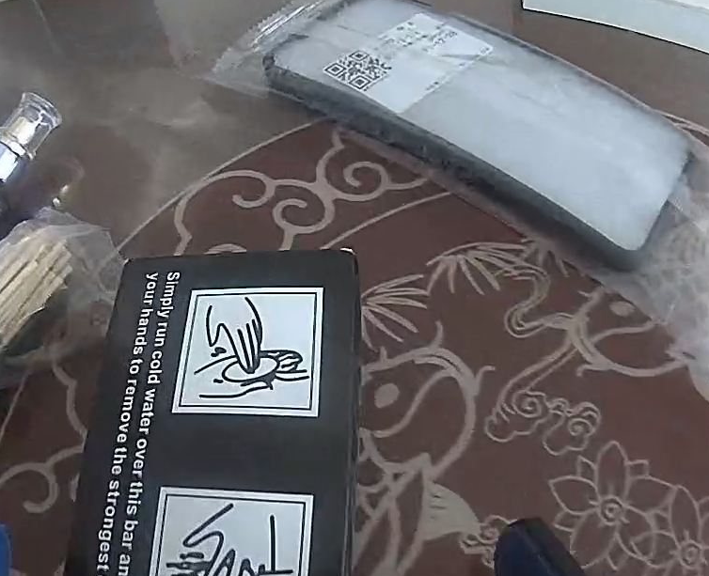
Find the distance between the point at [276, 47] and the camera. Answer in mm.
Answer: The camera is 219 mm from the point at [276, 47].
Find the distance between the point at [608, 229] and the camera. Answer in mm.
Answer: The camera is 162 mm from the point at [608, 229].
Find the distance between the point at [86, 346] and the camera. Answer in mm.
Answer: The camera is 161 mm from the point at [86, 346].
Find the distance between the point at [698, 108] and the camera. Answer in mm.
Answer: The camera is 210 mm from the point at [698, 108].
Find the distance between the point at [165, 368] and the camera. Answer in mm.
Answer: The camera is 117 mm from the point at [165, 368].
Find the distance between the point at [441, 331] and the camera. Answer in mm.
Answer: The camera is 158 mm from the point at [441, 331].
